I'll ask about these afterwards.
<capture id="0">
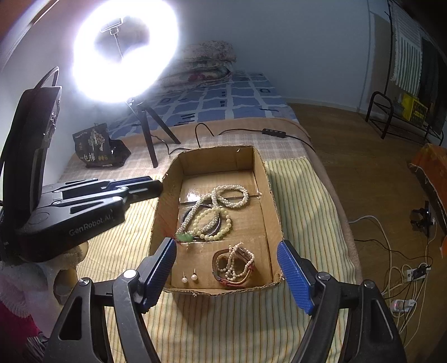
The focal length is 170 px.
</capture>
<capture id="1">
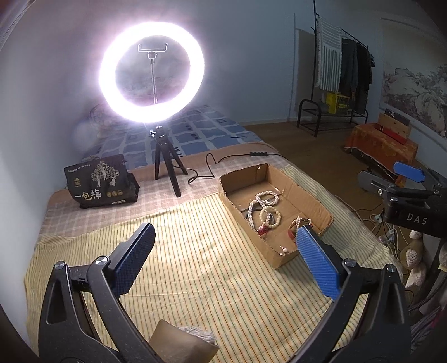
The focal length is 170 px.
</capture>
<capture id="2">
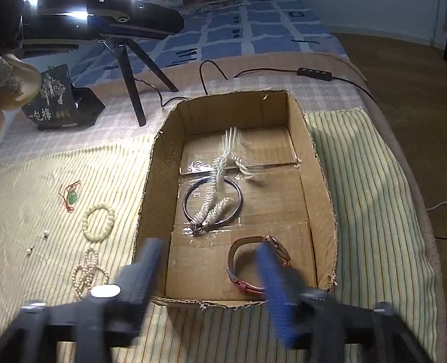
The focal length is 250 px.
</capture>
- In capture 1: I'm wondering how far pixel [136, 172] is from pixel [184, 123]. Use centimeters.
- About 60.7 cm, straight-line.
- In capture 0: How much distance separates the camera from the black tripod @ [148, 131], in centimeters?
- Approximately 39.9 cm.
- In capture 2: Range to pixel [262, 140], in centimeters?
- Depth: 34.6 cm.
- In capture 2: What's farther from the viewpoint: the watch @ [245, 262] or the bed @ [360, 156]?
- The bed is farther.
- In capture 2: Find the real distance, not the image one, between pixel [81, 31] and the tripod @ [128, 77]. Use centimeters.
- I'd say 30.4 cm.
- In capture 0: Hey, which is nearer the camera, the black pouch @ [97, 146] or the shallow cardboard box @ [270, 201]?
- The shallow cardboard box is closest.
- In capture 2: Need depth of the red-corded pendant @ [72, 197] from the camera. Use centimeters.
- 35.2 cm from the camera.
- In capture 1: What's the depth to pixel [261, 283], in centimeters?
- 27.0 cm from the camera.
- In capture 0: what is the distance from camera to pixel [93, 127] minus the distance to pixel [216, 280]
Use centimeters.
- 15.4 cm behind.
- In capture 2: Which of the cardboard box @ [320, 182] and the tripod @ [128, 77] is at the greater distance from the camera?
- That's the tripod.
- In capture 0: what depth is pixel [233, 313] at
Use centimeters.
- The depth is 19.9 cm.
